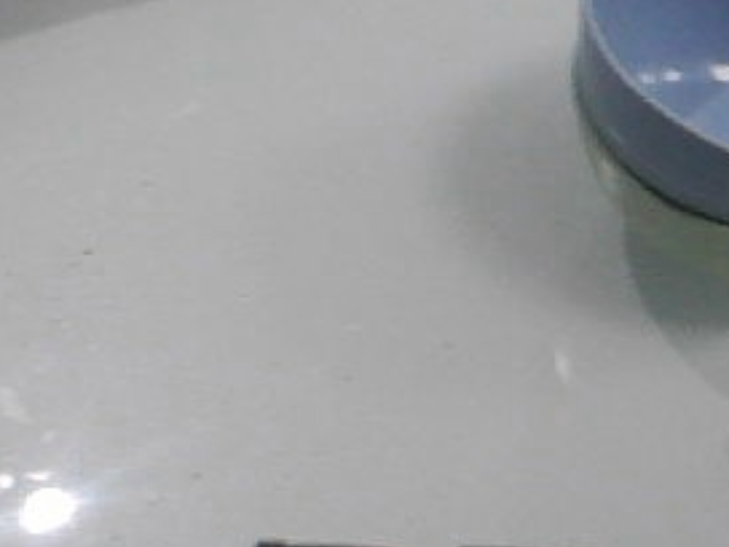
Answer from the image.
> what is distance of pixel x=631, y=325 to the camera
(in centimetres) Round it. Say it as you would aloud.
forty-four centimetres
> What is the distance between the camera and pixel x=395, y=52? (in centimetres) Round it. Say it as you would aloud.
fifty-three centimetres
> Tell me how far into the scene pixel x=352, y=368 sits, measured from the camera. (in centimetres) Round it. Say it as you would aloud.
forty-four centimetres
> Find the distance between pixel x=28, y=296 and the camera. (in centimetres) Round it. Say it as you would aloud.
forty-seven centimetres
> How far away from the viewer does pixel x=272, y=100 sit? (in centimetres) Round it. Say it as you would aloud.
fifty-two centimetres
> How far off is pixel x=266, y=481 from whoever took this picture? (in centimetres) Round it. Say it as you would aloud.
forty-two centimetres
